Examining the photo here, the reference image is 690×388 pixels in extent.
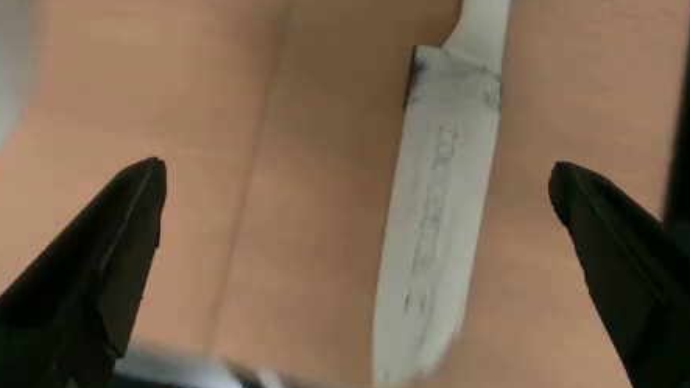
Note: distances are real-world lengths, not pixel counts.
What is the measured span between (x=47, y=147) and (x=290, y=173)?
0.402 feet

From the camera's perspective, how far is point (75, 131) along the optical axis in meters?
0.25

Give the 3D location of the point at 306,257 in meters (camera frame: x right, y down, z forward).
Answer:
(-0.018, 0.030, 0.236)

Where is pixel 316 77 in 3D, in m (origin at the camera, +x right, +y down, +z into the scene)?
(-0.014, -0.057, 0.248)

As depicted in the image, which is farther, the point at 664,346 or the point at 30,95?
the point at 30,95

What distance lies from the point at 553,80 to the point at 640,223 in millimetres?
161

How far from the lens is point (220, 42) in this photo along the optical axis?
0.25 metres

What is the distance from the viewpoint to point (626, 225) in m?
0.10

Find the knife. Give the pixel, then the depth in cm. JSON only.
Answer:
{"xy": [447, 204], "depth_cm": 22.7}

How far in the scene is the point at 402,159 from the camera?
0.23m

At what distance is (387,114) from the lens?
245mm

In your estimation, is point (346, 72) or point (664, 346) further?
point (346, 72)

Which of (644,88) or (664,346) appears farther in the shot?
(644,88)

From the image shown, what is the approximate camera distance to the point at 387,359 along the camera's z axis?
0.22 m

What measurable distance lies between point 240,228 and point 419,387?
0.358 feet

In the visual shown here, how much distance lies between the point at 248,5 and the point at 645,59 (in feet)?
0.65

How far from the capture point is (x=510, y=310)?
9.15 inches

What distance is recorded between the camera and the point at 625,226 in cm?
10.3
